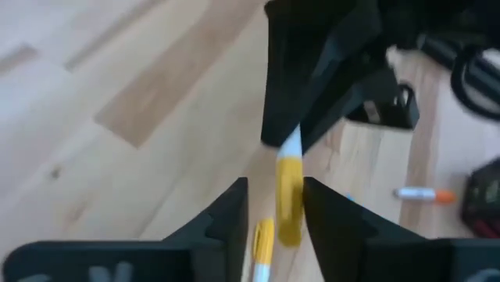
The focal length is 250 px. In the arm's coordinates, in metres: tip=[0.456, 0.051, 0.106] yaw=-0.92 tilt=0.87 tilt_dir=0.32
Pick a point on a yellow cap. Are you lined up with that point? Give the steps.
Yellow cap: at (289, 199)
Spot straight below the gripper: (275, 185)
Offset right in the image ≈ 0.005 m
Offset up in the image ≈ -0.007 m
Image right, in the arm's axes = (cos(yaw), sin(yaw)) = (cos(-0.92), sin(-0.92)) = (0.606, -0.796)
Image up, in the arm's axes = (-sin(yaw), cos(yaw)) = (0.796, 0.606)
Move = offset right * image right + offset up * image up = 0.005 * (0.606, -0.796) + (-0.007) * (0.796, 0.606) = (-0.003, -0.008) m
New position = tip + move = (0.456, 0.051) + (-0.003, -0.008) = (0.453, 0.043) m
Distance to move = sqrt((-0.003)^2 + (-0.008)^2) = 0.009 m
Lined up (within 0.02 m)? 0.009 < 0.02, so yes
